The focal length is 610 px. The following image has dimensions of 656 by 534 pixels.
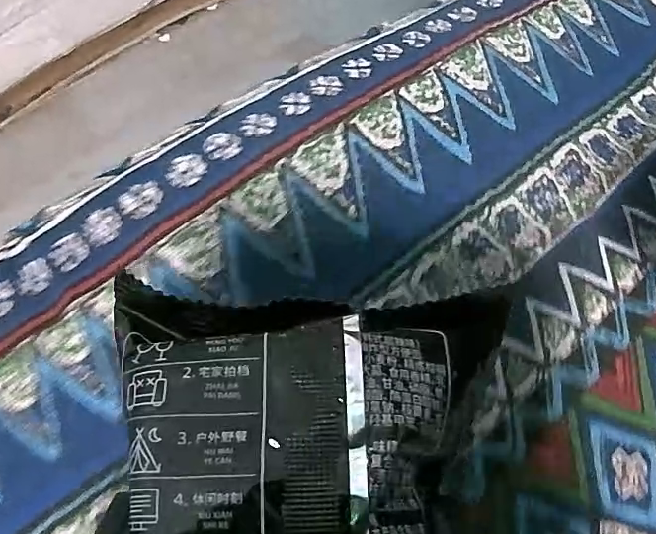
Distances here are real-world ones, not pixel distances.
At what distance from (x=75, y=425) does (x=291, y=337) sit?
0.091 metres

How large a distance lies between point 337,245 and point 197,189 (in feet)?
0.157

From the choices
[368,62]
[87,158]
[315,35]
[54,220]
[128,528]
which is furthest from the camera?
[315,35]

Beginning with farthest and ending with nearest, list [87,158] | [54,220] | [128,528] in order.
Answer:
[87,158]
[54,220]
[128,528]

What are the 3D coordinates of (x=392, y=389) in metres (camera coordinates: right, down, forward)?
(0.012, 0.022, 0.107)

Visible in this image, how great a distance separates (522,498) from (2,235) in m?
0.645

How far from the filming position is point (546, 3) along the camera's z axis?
23.6 cm

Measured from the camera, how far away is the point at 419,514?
3.88 inches

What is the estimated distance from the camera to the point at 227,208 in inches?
7.38

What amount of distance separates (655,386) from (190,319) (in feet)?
0.517

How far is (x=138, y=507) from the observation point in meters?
0.094

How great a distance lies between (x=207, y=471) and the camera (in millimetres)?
97

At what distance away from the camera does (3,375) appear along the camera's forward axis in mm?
160

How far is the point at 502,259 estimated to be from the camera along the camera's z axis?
0.199 metres

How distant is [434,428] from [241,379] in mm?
36

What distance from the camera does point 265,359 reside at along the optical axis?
109 millimetres

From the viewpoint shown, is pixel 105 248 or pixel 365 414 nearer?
pixel 365 414

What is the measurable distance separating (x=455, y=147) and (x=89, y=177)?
1.852 ft

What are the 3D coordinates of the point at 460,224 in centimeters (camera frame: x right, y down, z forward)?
(4.5, -1.5, 20.2)

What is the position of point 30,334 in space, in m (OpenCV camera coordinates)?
(-0.089, 0.018, 0.165)

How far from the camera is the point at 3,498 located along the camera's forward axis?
0.153 metres

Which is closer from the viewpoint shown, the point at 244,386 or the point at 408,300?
the point at 244,386

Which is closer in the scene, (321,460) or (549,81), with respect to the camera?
(321,460)
